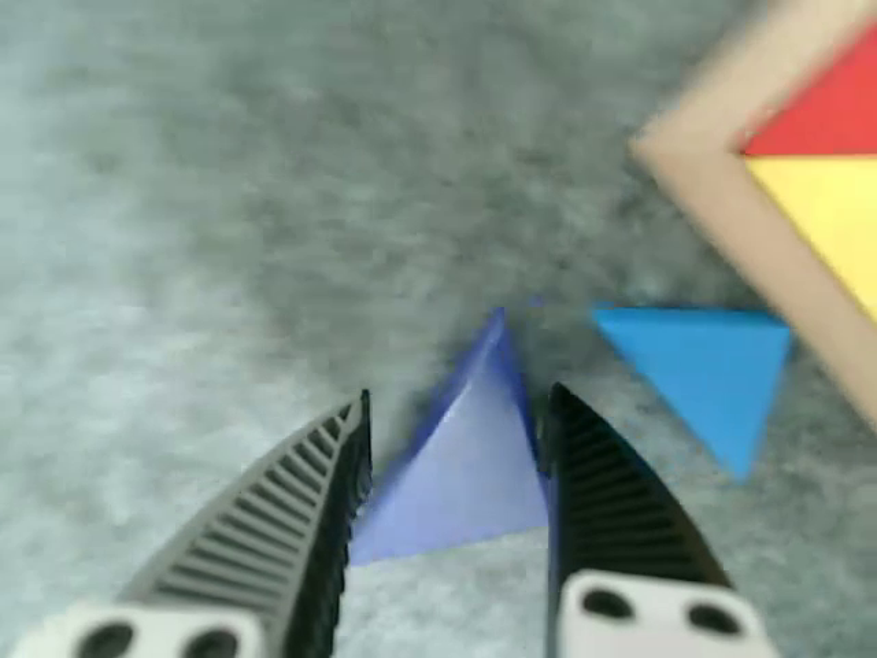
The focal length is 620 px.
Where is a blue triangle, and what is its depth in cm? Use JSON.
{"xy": [706, 363], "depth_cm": 11.3}
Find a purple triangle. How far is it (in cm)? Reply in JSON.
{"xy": [459, 481], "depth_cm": 12.2}
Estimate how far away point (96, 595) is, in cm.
13.6
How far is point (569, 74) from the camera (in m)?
0.095
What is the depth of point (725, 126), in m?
0.096
